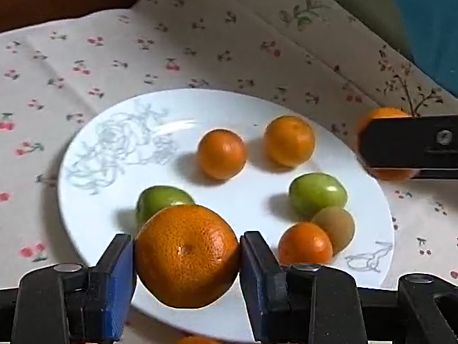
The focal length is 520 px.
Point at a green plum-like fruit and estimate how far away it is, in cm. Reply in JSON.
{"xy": [312, 193], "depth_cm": 29.7}
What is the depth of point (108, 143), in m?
0.321
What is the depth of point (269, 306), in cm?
10.3
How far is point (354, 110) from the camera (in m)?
0.384
